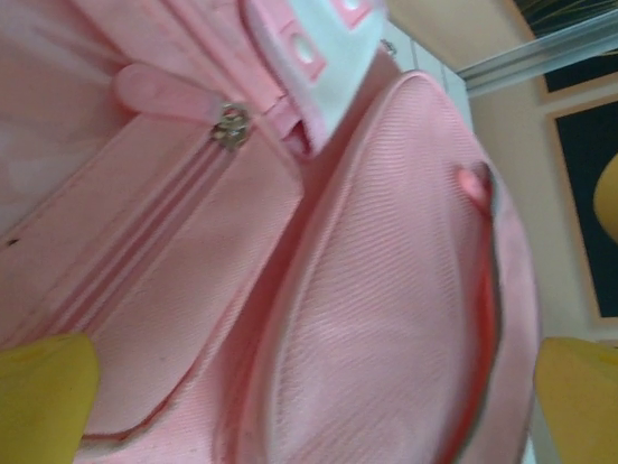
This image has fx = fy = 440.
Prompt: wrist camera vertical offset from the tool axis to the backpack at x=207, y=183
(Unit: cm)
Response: up 1.4 centimeters

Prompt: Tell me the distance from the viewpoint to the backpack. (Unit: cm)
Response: about 14.0 centimeters

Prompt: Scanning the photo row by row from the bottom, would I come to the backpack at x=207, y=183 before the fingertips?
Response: no

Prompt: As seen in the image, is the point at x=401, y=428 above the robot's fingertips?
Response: no

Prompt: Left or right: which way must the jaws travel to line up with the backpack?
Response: left

